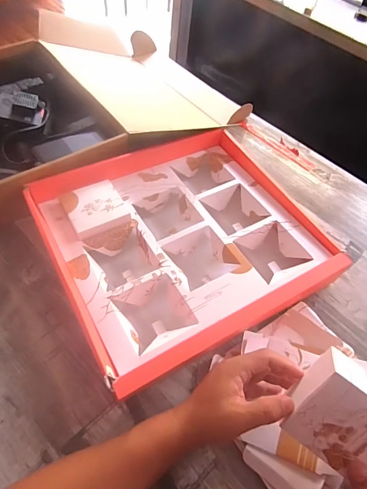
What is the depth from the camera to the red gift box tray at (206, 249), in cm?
53.6
